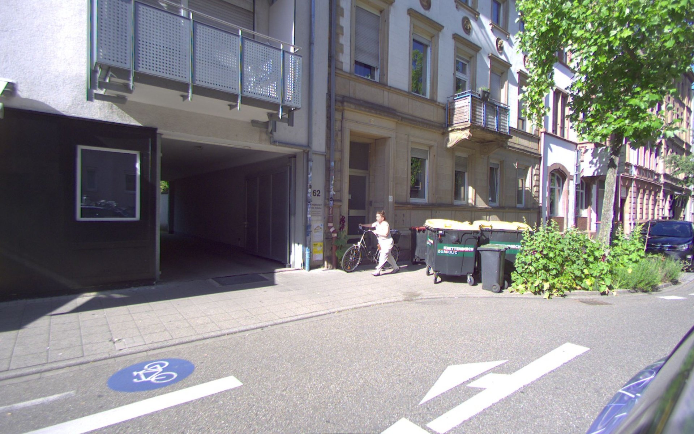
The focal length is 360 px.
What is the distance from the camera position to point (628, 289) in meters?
7.47

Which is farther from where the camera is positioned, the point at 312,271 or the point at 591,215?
the point at 591,215

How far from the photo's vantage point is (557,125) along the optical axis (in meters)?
17.9

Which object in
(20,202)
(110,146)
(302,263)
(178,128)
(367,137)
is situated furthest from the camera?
(367,137)

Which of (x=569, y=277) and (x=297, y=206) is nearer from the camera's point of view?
(x=569, y=277)

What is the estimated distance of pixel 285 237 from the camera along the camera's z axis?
9.04 m

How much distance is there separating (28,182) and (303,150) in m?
5.10

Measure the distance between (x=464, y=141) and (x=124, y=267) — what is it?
1083 cm

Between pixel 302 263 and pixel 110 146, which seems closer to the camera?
pixel 110 146

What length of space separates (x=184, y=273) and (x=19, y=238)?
2822mm

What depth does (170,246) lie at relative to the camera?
1280 cm

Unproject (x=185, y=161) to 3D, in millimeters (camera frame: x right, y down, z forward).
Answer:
(-5844, -1863, 13398)

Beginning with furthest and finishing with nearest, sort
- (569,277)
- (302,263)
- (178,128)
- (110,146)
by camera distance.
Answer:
(302,263)
(569,277)
(178,128)
(110,146)

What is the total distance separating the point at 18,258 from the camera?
214 inches

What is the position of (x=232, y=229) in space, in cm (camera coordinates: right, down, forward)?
(-382, 54, 1251)

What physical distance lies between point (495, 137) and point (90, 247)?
1233 centimetres

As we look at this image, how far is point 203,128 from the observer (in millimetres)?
7111

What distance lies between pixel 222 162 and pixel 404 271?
7.77 meters

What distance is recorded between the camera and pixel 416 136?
11006 mm

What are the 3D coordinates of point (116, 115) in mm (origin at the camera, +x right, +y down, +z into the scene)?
(-3902, -1613, 6208)

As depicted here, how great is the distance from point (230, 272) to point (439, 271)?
180 inches

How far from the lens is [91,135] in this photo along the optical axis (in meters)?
5.94

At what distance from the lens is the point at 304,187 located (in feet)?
28.3
